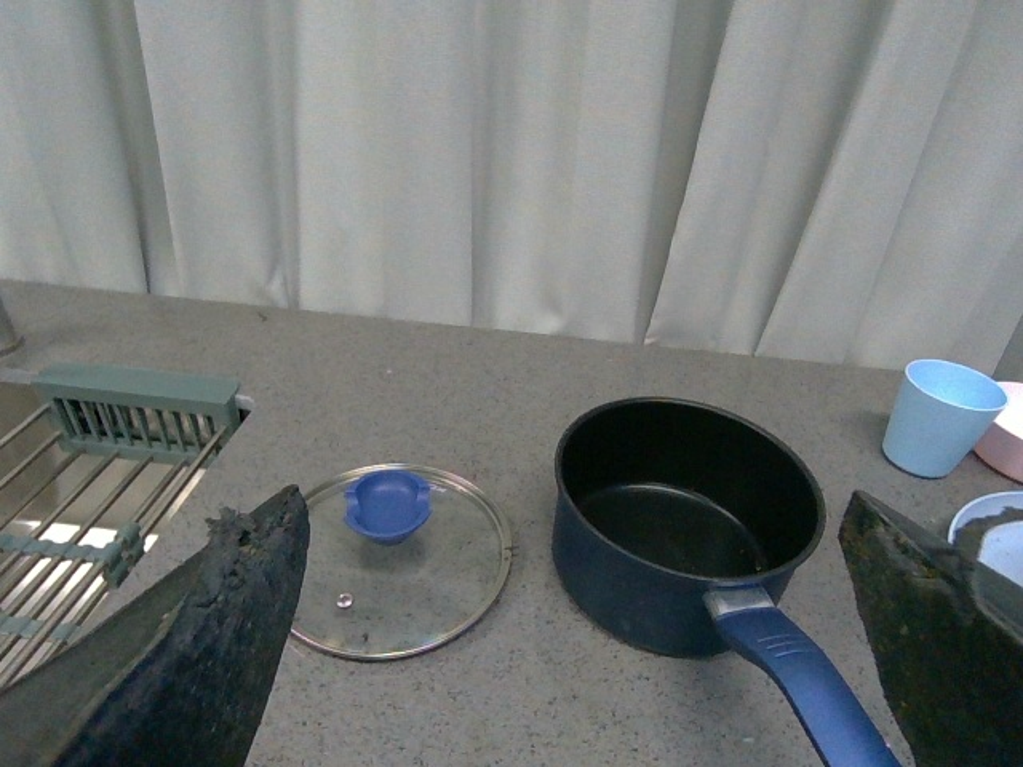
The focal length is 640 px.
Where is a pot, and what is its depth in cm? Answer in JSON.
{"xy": [691, 515], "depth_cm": 49.1}
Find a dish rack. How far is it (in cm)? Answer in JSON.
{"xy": [119, 443], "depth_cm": 63.8}
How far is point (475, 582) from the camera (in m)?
0.433
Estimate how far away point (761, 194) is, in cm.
62.8
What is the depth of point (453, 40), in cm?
57.1
